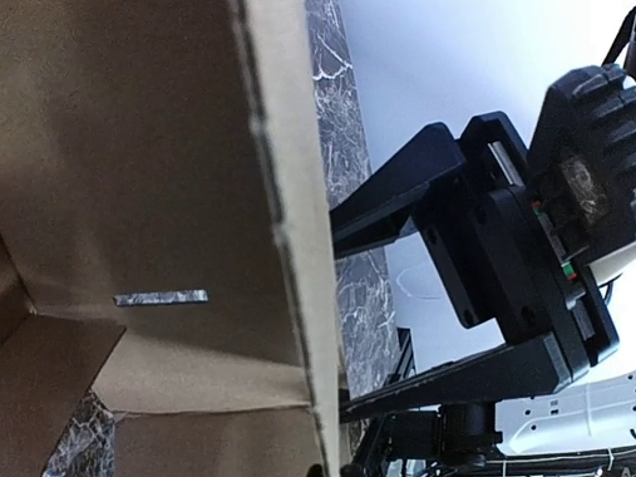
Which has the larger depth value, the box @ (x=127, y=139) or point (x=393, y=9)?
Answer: point (x=393, y=9)
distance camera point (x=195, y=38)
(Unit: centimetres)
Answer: 8.5
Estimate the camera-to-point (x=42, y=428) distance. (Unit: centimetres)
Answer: 9.3
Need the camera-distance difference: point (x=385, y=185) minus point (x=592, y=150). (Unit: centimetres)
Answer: 8.1
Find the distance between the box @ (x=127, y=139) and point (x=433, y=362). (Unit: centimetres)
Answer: 68.0
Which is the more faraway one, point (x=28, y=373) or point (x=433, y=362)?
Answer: point (x=433, y=362)
